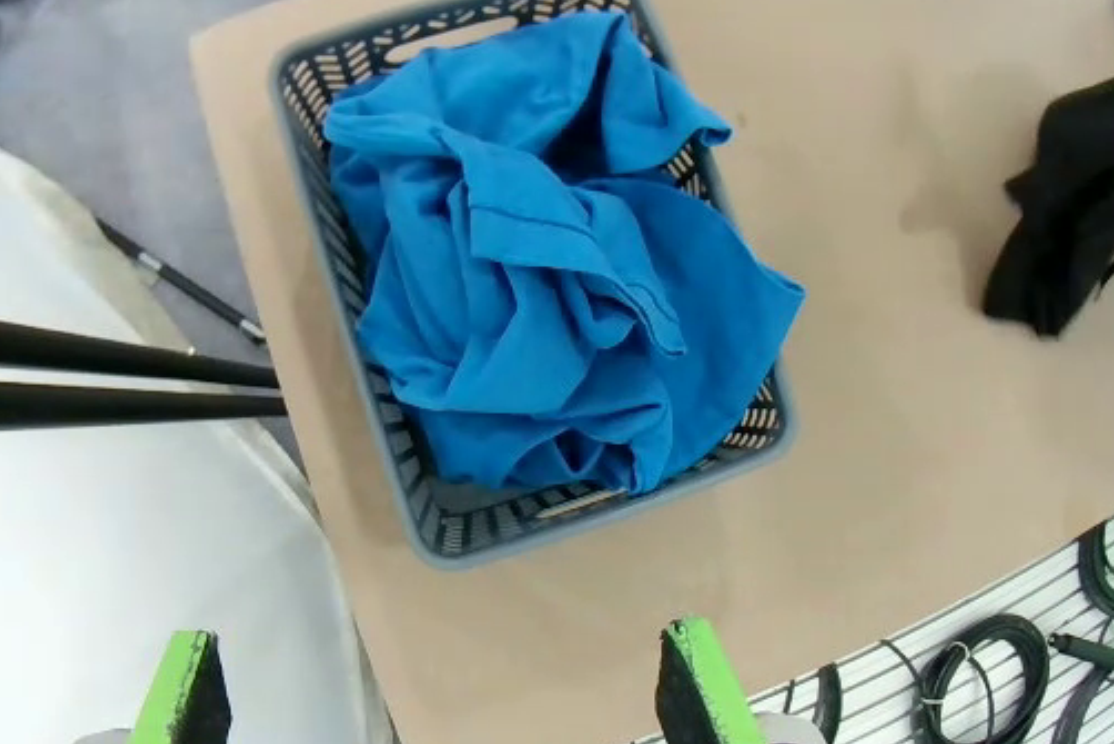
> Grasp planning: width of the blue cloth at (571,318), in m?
0.199
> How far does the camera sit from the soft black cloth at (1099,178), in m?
0.457
